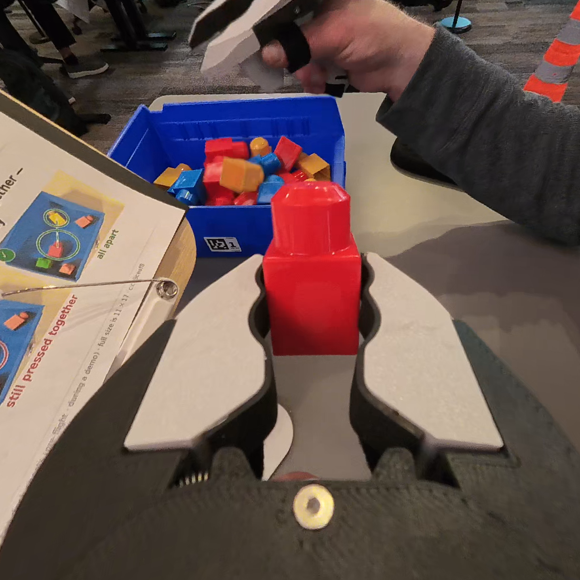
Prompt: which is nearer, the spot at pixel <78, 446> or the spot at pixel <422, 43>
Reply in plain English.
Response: The spot at pixel <78, 446>, by the look of it.

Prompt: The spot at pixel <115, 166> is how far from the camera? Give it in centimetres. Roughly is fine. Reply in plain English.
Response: Estimated at 22 cm.

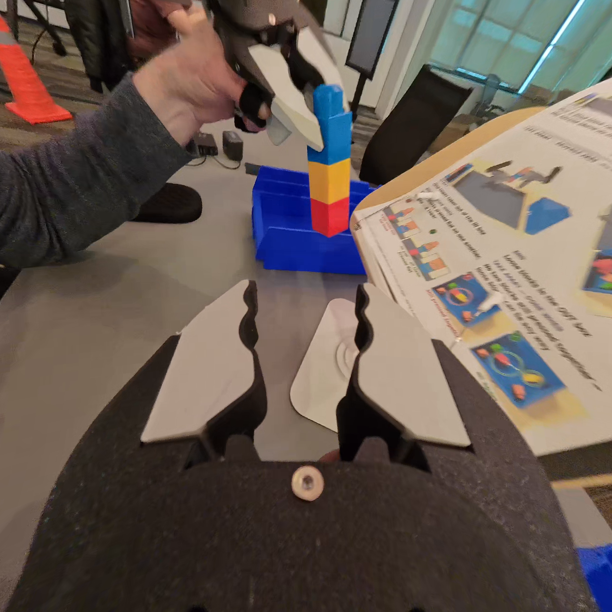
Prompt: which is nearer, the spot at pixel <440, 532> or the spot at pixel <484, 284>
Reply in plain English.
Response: The spot at pixel <440, 532>, by the look of it.

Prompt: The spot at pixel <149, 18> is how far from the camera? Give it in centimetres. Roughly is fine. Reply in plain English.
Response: Estimated at 141 cm.

